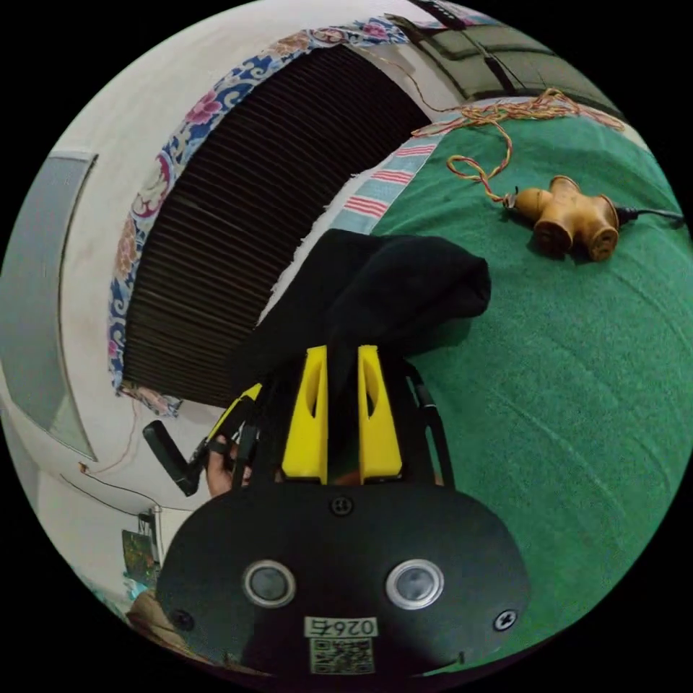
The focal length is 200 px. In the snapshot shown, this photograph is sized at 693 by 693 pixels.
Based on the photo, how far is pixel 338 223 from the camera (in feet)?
1.494
